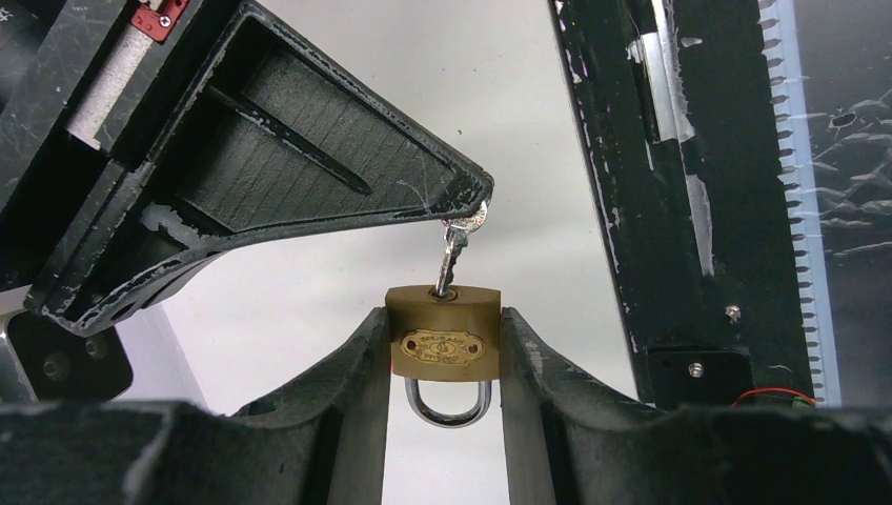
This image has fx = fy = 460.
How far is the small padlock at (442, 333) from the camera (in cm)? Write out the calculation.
Actual size ≈ 2.6 cm
Edge pixels: (442, 298), (442, 381)
Apparent size = 381 - 298 = 83 px
Distance from the camera = focal length · actual size / apparent size = 460 · 2.6 / 83 = 14.4 cm
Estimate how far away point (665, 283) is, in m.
0.337
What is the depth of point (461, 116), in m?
0.373
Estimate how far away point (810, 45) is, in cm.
25.5
